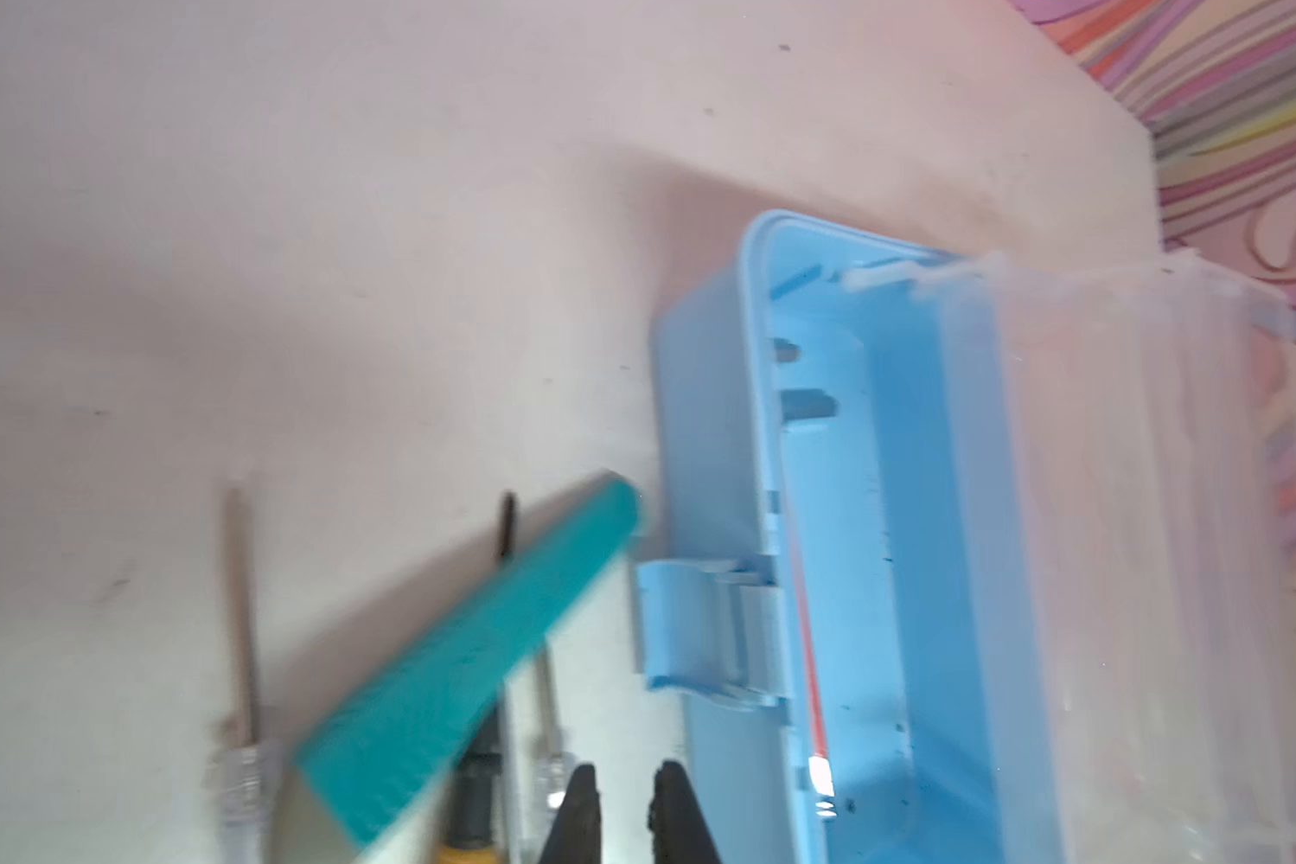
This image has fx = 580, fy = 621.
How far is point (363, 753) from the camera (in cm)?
15.5
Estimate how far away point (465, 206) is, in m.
0.219
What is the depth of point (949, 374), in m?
0.231
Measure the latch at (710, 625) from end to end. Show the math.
Actual size ≈ 4.8 cm
Edges: (708, 559), (713, 700)
Size in the image = √((713 − 708)² + (700 − 559)²) = 141 px
